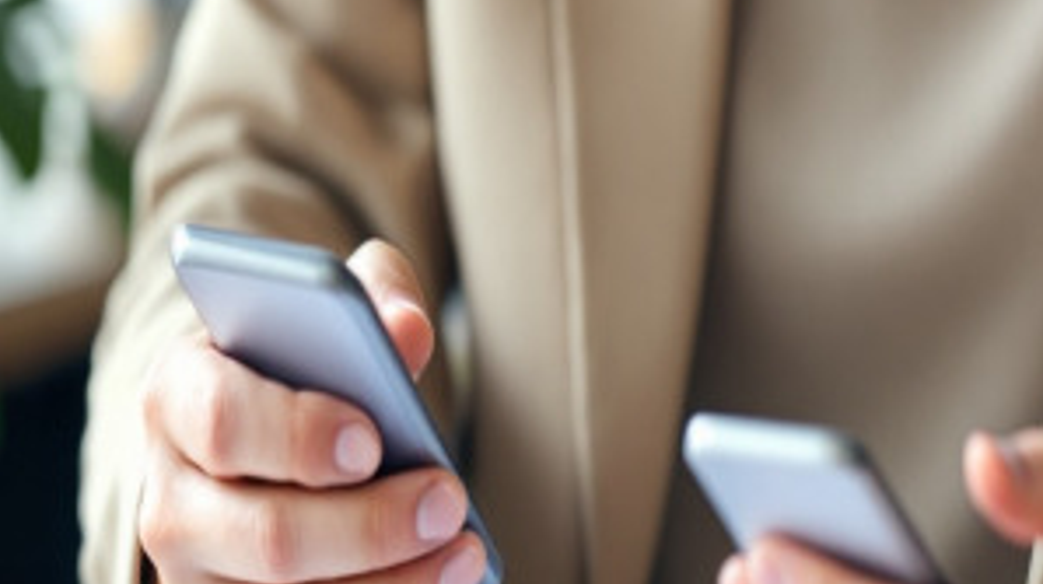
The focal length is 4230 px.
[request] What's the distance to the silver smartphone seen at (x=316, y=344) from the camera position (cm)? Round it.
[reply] 118cm
